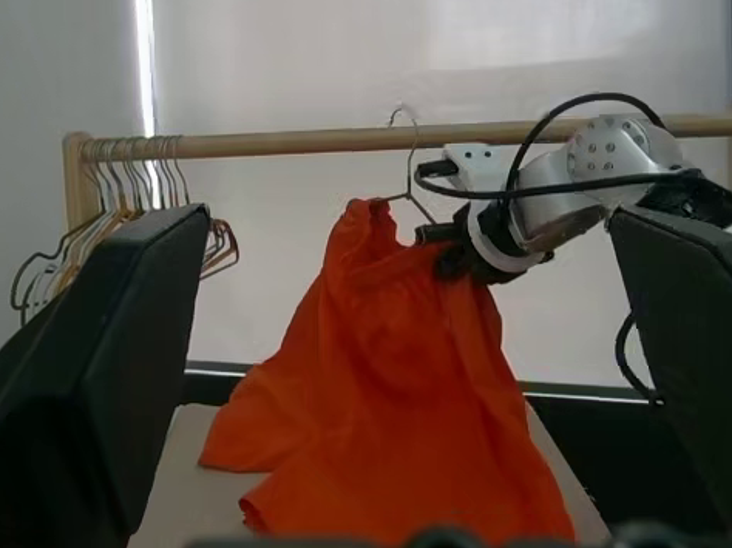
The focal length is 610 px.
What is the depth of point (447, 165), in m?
0.485
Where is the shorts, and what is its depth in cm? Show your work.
Pixel: (391, 409)
Endpoints: (281, 342), (572, 523)
Size in the image = √((572 - 281)² + (523 - 342)²) = 343 px
True size ≈ 31.7 cm
Depth = focal length × true size / size in the image = 610 × 31.7 / 343 = 56.4 cm
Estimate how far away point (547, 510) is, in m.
0.441
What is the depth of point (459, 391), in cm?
50.7
